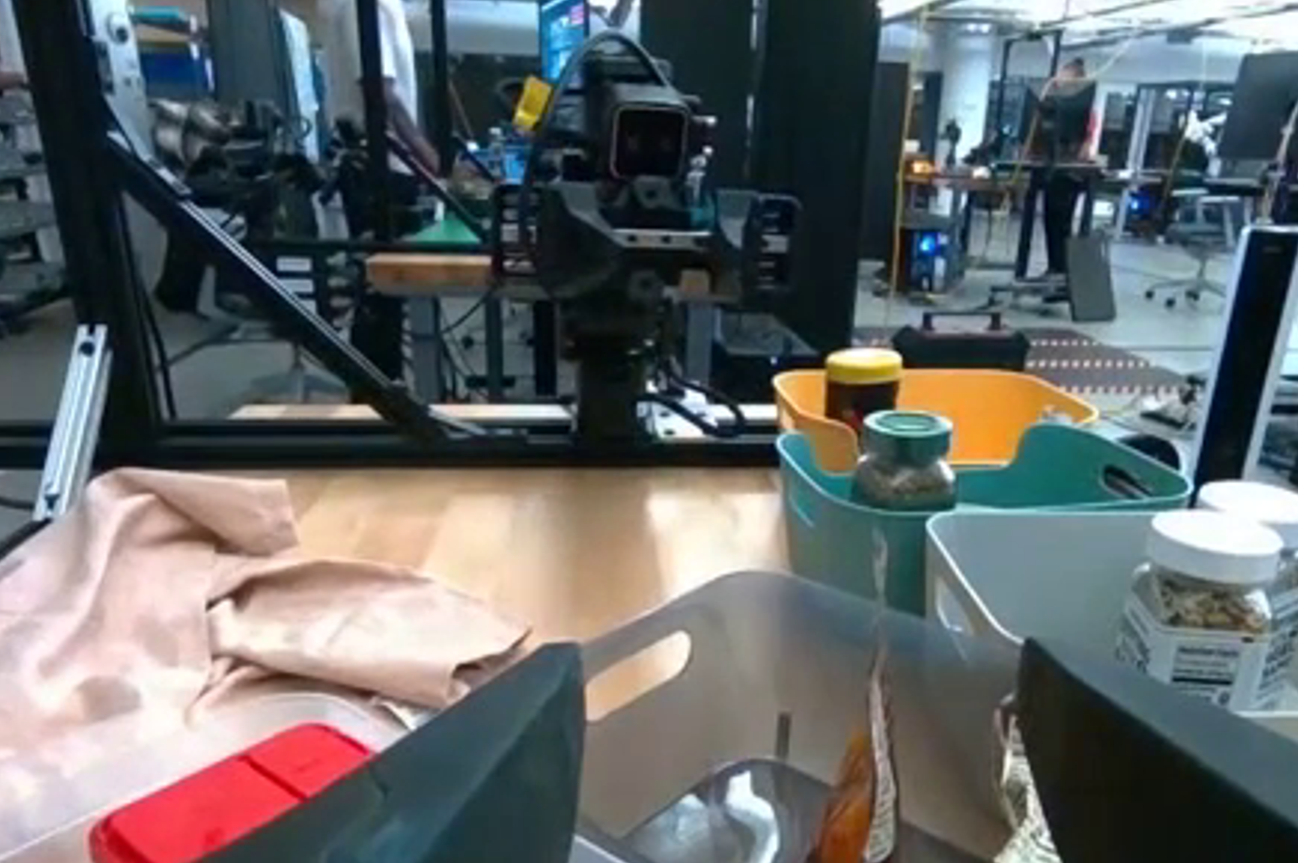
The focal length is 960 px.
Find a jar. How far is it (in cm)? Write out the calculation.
Pixel: (1195, 617)
Endpoints: (1130, 590), (1273, 621)
Apparent span = sqrt((1273 - 1130)^2 + (621 - 590)^2) = 146 px
Physical span ≈ 5.2 cm
Distance from the camera = focal length * physical span / apparent span = 960 * 5.2 / 146 = 34.2 cm
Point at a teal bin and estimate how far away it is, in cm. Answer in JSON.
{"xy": [1070, 471], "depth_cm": 59.3}
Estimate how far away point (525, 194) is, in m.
0.54
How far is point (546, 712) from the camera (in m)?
0.09
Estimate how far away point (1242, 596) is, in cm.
34.8
